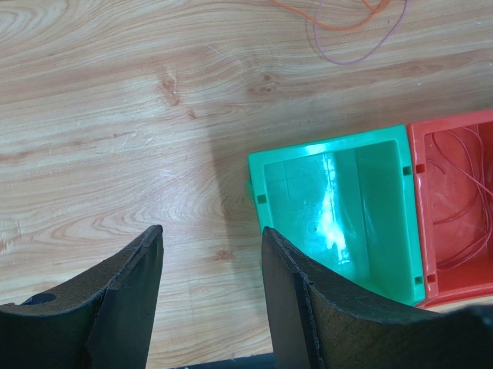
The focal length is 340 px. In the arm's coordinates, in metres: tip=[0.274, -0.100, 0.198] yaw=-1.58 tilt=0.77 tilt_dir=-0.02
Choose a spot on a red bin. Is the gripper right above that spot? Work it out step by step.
Red bin: pixel (474, 117)
Going straight down, the gripper lands at: (213, 192)
Error right in the image ≈ 0.192 m
Error up in the image ≈ 0.065 m
Image right, in the arm's axes = (cos(yaw), sin(yaw)) = (cos(-1.58), sin(-1.58)) = (-0.009, -1.000)
Image up, in the arm's axes = (-sin(yaw), cos(yaw)) = (1.000, -0.009)
Move = error right · image right + error up · image up = 0.192 · (-0.009, -1.000) + 0.065 · (1.000, -0.009) = (0.063, -0.193) m
New position = tip + move = (0.274, -0.100) + (0.063, -0.193) = (0.337, -0.293) m
Distance to move = √(0.063² + (-0.193)²) = 0.203 m
Lined up (within 0.02 m)? 0.203 ≥ 0.02, so no
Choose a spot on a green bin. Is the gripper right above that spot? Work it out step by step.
Green bin: pixel (331, 206)
Going straight down, the gripper lands at: (213, 192)
Error right in the image ≈ 0.118 m
Error up in the image ≈ -0.013 m
Image right, in the arm's axes = (cos(yaw), sin(yaw)) = (cos(-1.58), sin(-1.58)) = (-0.009, -1.000)
Image up, in the arm's axes = (-sin(yaw), cos(yaw)) = (1.000, -0.009)
Move = error right · image right + error up · image up = 0.118 · (-0.009, -1.000) + (-0.013) · (1.000, -0.009) = (-0.014, -0.118) m
New position = tip + move = (0.274, -0.100) + (-0.014, -0.118) = (0.260, -0.218) m
Distance to move = √((-0.014)² + (-0.118)²) = 0.119 m
Lined up (within 0.02 m)? 0.119 ≥ 0.02, so no
